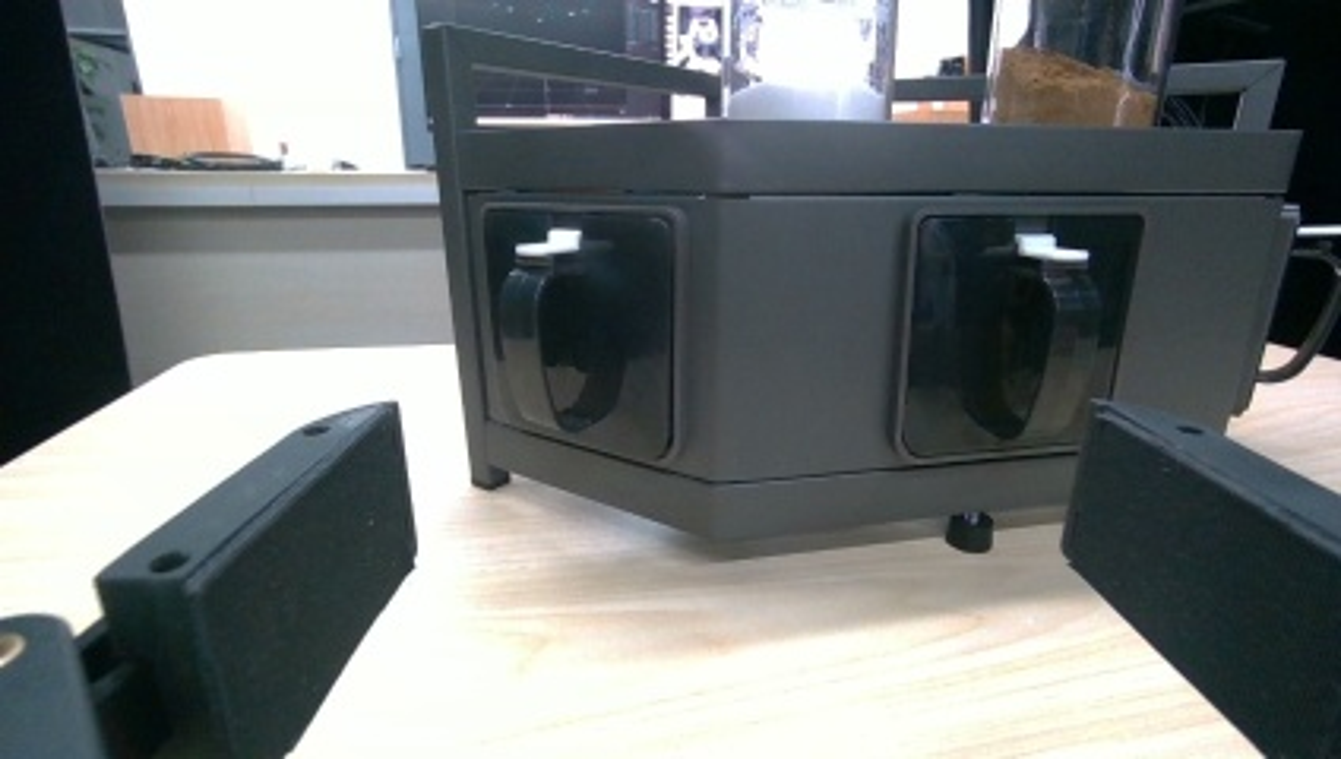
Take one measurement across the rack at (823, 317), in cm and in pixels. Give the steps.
Actual size: about 27.2 cm
Edges: (452, 276), (1273, 314)
Size in the image = sqrt((1273 - 452)^2 + (314 - 276)^2) = 822 px
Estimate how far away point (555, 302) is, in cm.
17.6
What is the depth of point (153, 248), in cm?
142.0
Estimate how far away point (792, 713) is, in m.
0.146
